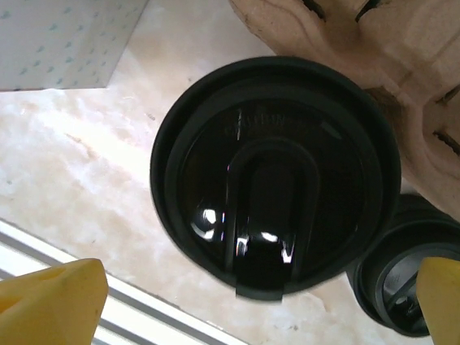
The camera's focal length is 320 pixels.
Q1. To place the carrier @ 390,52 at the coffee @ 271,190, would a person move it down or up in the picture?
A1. Down.

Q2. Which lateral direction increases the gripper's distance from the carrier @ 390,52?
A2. Left.

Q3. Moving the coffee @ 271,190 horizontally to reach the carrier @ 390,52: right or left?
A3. Right.

